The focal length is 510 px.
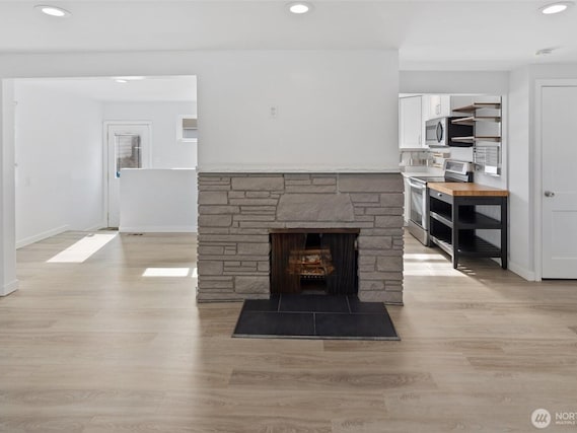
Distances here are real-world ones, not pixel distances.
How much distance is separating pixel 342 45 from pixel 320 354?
2.22m

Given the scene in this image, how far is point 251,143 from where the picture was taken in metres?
4.00

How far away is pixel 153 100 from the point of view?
865 cm

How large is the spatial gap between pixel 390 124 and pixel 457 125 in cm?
253

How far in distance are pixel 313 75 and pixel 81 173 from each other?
18.2 ft

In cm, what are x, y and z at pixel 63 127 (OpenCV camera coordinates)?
(-333, -132, 761)

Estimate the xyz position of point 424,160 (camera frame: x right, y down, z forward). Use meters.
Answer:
(2.26, -0.93, 8.39)

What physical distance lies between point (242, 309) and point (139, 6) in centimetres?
216

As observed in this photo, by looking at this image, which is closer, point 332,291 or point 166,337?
point 166,337

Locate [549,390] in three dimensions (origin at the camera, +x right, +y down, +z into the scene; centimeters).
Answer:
(128, 85, 246)

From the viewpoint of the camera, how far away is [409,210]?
25.7ft

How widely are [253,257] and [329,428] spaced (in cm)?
207

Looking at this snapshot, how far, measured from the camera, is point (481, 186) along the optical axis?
5.75m

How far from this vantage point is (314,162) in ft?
13.1

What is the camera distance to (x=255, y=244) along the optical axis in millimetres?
4066

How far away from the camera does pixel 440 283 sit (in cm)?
466

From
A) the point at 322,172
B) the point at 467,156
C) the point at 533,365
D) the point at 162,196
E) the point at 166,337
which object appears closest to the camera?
the point at 533,365

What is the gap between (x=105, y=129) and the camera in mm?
8927

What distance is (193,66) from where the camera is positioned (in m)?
3.98

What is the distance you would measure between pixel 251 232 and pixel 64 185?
4.78m

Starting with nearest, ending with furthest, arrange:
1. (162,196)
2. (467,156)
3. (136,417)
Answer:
1. (136,417)
2. (467,156)
3. (162,196)

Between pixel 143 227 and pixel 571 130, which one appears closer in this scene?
pixel 571 130

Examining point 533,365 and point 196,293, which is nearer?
point 533,365
